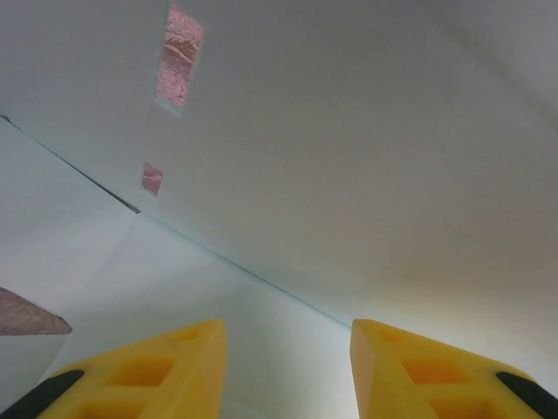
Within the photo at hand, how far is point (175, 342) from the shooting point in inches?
2.96

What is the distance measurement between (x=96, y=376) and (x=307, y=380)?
67mm

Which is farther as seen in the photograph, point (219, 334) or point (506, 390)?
point (219, 334)

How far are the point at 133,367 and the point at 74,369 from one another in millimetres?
11

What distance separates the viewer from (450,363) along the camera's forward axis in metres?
0.068

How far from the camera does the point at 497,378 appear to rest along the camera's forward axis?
0.198 ft

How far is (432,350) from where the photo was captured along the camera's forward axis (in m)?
0.071

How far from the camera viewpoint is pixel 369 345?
0.074m

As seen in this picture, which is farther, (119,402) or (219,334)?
(219,334)

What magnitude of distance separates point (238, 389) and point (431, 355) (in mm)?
61

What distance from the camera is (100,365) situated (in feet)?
0.216

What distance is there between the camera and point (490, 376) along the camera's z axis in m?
0.061

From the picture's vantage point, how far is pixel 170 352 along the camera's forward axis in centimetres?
7.2

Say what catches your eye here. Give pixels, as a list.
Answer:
- card (180, 56)

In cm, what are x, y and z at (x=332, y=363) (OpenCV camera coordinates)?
(1.6, 5.1, 11.3)

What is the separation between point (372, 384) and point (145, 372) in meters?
0.047

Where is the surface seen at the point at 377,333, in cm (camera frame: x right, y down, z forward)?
(2.2, 2.9, 8.0)
